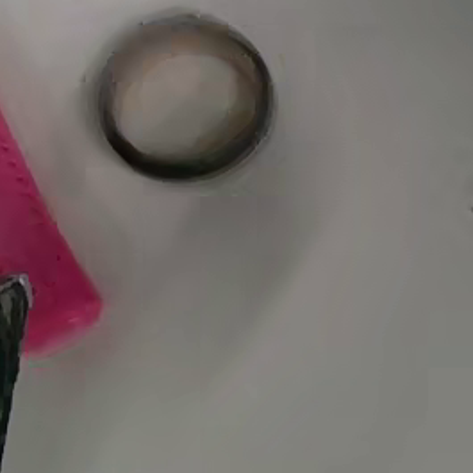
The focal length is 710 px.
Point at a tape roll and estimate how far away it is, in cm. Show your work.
Pixel: (184, 120)
Endpoints: (106, 136), (261, 59)
Size in the image = sqrt((261 - 106)**2 + (136 - 59)**2) = 173 px
True size ~ 4.2 cm
Depth = focal length * true size / size in the image = 710 * 4.2 / 173 = 17.2 cm
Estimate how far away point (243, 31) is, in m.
0.17
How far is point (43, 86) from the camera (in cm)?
17.2
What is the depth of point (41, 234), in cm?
15.8
